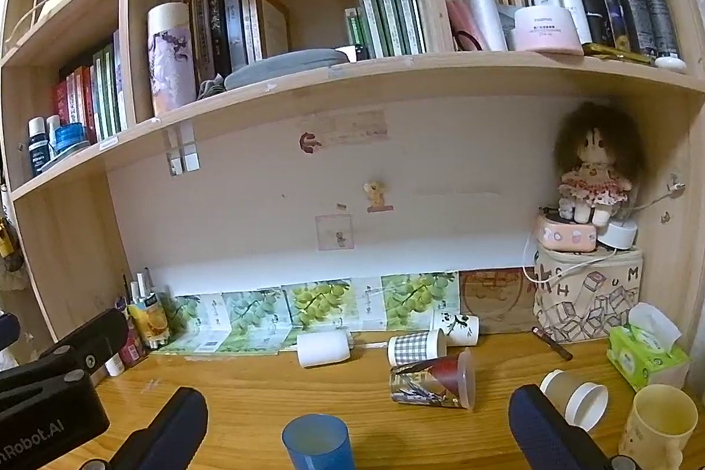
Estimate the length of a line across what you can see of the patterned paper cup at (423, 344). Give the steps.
True span ≈ 9.5 cm
Edge pixels: (388, 352), (445, 340)
Span in the image = sqrt((445 - 388)^2 + (352 - 340)^2) = 58 px
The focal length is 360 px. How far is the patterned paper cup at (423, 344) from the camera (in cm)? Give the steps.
Distance = focal length * true span / span in the image = 360 * 9.5 / 58 = 59.0 cm
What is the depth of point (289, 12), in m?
0.54
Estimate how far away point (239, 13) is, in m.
0.42
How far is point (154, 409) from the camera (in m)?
0.56
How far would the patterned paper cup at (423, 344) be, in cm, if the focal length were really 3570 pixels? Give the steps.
Distance = focal length * true span / span in the image = 3570 * 9.5 / 58 = 584.7 cm
